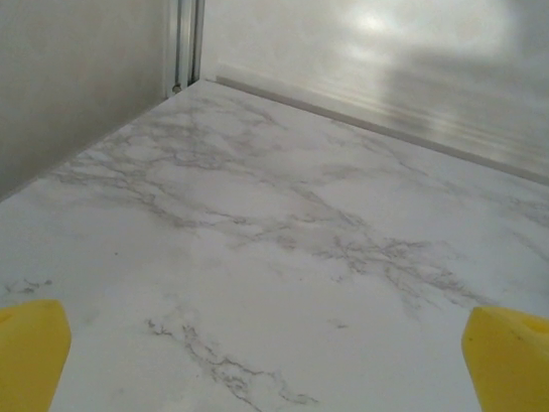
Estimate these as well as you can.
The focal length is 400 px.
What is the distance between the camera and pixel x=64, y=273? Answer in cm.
~22.8 cm
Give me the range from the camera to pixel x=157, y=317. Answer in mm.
~217 mm
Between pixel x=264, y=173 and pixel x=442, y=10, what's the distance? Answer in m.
~0.243 m
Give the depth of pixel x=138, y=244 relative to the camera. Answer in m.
~0.256 m
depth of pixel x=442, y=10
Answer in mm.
~387 mm
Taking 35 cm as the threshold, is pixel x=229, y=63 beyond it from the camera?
Yes
